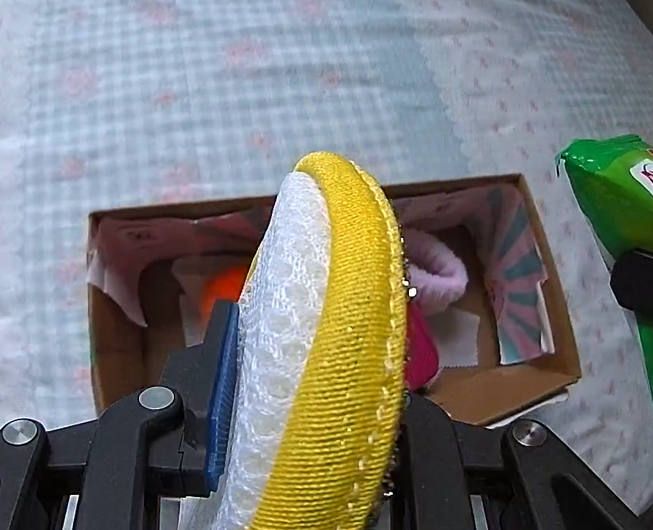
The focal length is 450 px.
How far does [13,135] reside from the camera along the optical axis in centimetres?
35.1

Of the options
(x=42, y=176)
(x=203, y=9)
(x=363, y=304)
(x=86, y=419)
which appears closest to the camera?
(x=363, y=304)

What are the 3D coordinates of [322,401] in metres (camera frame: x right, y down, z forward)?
(0.000, 0.022, 0.070)

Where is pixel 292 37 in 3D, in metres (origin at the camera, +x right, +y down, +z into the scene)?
(-0.032, -0.239, 0.436)

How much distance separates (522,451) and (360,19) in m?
0.50

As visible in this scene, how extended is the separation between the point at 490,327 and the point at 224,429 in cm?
36.1

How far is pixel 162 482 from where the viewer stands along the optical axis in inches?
2.78

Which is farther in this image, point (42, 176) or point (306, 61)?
point (306, 61)

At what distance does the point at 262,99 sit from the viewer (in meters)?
0.41

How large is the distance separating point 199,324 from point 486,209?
257 millimetres

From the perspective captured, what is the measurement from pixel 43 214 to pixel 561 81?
2.031 ft

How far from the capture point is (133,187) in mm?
366

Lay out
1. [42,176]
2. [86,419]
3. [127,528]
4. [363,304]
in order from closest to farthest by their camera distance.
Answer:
[127,528] < [363,304] < [86,419] < [42,176]

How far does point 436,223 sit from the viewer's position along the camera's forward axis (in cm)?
38.2

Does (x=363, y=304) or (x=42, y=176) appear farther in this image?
(x=42, y=176)

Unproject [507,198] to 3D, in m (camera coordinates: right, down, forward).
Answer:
(0.150, -0.050, 0.350)

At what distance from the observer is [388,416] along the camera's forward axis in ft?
0.23

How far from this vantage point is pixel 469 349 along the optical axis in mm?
389

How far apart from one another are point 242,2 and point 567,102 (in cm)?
42.3

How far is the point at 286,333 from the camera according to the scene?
0.08 m

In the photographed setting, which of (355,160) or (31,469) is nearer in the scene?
(31,469)

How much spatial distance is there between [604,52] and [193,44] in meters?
0.60

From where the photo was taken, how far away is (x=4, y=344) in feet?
1.01
